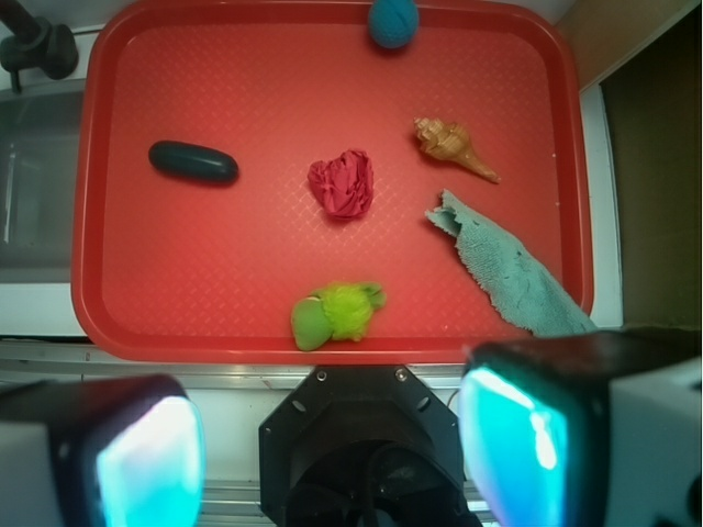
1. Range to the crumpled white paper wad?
Not in view
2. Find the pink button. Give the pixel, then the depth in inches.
Not visible
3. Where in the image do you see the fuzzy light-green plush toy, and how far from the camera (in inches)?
<335, 314>, 10.0 in
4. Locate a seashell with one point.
<453, 147>
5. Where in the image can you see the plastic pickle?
<193, 164>
